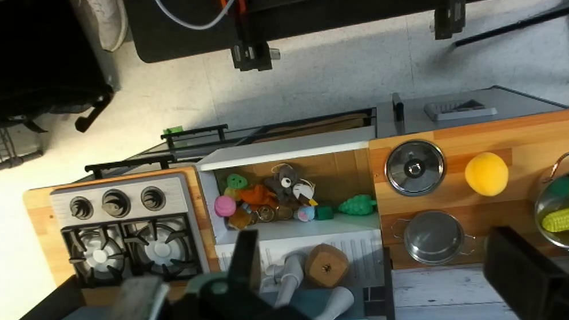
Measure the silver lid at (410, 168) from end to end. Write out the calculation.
Actual size: about 10.1 cm
Edges: (385, 168), (444, 168)
Size in the image = 444 - 385 = 59 px
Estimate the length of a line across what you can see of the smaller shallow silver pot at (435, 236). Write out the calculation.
Actual size: about 10.4 cm
Edges: (427, 211), (442, 263)
Size in the image = sqrt((442 - 427)^2 + (263 - 211)^2) = 54 px
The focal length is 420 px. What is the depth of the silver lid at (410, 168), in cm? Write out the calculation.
Depth = focal length * actual size / size in the image = 420 * 10.1 / 59 = 71.9 cm
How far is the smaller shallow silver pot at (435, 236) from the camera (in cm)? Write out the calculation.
Depth = focal length * actual size / size in the image = 420 * 10.4 / 54 = 80.9 cm
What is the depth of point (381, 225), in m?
0.782
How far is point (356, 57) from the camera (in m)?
1.247
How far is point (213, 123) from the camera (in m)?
1.385
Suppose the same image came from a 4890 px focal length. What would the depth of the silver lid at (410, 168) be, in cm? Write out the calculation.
Depth = focal length * actual size / size in the image = 4890 * 10.1 / 59 = 837.1 cm
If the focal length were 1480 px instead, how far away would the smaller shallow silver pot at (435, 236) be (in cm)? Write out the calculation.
Depth = focal length * actual size / size in the image = 1480 * 10.4 / 54 = 285.0 cm
